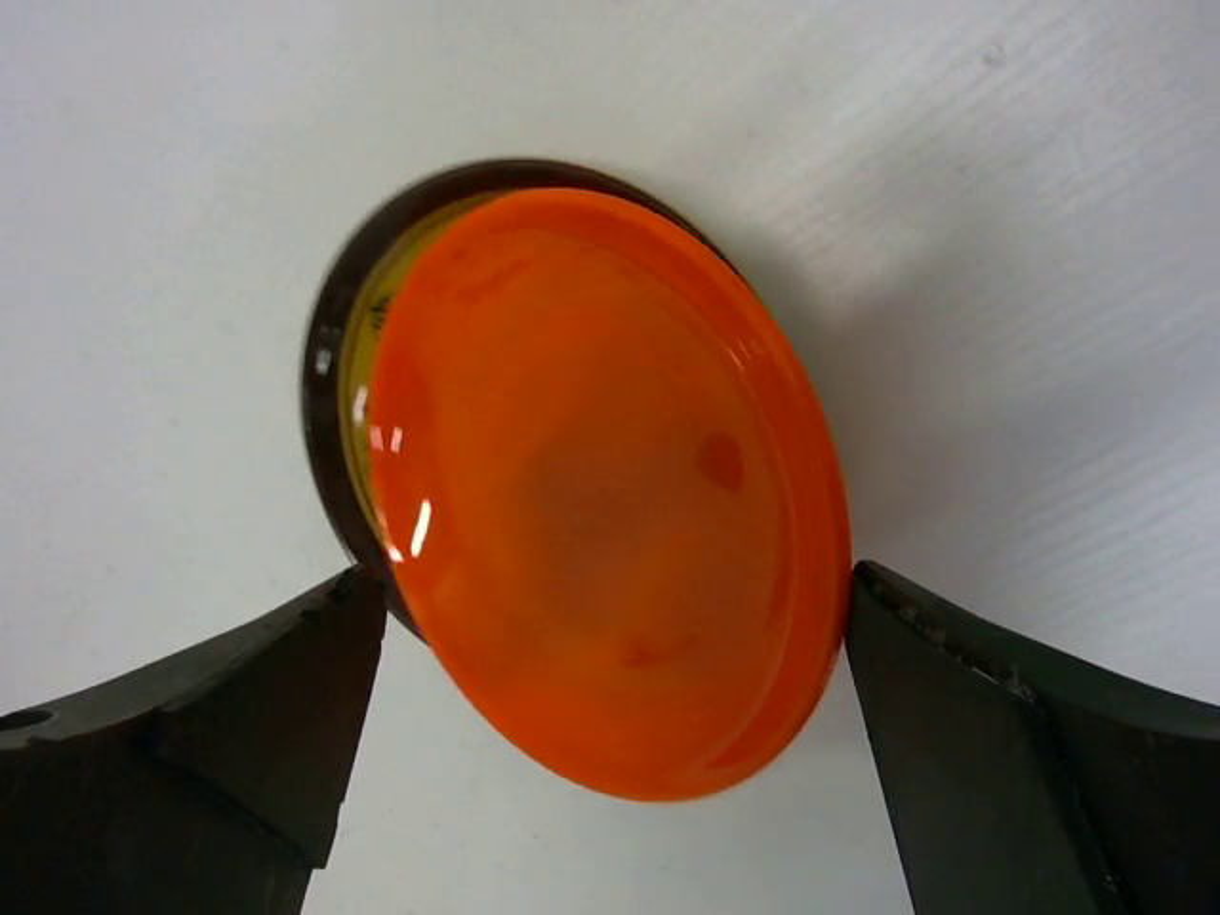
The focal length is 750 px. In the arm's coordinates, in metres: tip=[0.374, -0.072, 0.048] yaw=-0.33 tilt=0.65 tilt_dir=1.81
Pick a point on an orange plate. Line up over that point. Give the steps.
Orange plate: at (607, 487)
Spot straight below the gripper: (663, 521)
Gap right in the picture ~ -0.015 m
Gap up in the picture ~ 0.007 m
Picture right, in the arm's axes = (cos(yaw), sin(yaw)) = (cos(-0.33), sin(-0.33)) = (0.946, -0.324)
Picture up, in the arm's axes = (-sin(yaw), cos(yaw)) = (0.324, 0.946)
Move = gap right * picture right + gap up * picture up = -0.015 * (0.946, -0.324) + 0.007 * (0.324, 0.946) = (-0.012, 0.011) m
Goal = tip + move = (0.374, -0.072) + (-0.012, 0.011) = (0.362, -0.061) m
Distance to move = sqrt((-0.012)**2 + 0.011**2) = 0.016 m
Lined up before the move (within 0.02 m)? 0.016 < 0.02, so yes
